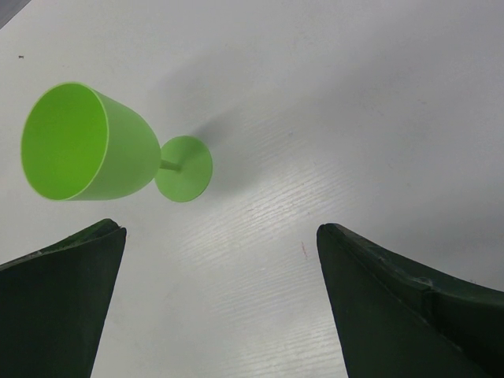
The depth of the green cup seen at column 87, row 124 is 27.2cm.
The side-to-side move that centers the gripper on the green cup seen at column 87, row 124 is 10.9cm to the left.
